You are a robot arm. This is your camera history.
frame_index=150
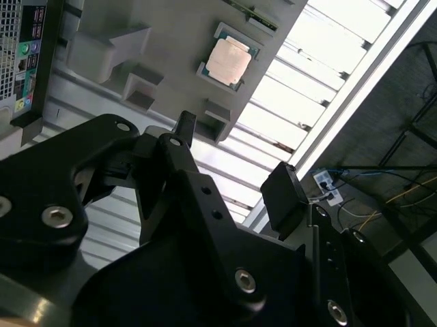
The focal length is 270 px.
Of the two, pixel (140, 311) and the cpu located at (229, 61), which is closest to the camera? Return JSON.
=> {"result": "pixel (140, 311)"}
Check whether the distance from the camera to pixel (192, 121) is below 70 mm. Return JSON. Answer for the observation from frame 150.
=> {"result": false}
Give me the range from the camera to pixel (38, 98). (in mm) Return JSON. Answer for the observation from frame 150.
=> {"result_mm": 340}
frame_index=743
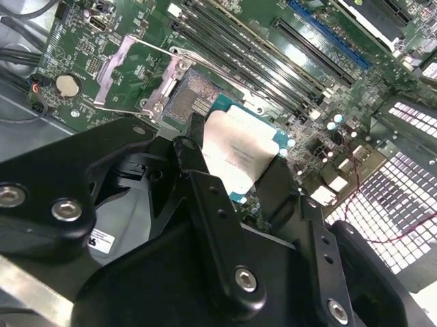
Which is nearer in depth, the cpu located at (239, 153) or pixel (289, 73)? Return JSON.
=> {"result": "cpu located at (239, 153)"}
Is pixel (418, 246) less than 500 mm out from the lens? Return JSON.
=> {"result": true}
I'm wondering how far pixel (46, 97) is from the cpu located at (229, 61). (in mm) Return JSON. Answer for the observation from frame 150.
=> {"result_mm": 238}
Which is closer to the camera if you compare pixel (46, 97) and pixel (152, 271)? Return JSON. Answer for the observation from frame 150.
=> {"result": "pixel (152, 271)"}
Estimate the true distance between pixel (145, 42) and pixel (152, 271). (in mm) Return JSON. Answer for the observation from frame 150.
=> {"result_mm": 308}
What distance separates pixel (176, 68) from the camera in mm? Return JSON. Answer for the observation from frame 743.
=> {"result_mm": 240}
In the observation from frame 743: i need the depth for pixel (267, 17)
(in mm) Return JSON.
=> {"result_mm": 226}
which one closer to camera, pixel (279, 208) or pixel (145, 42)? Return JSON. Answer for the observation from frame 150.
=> {"result": "pixel (279, 208)"}
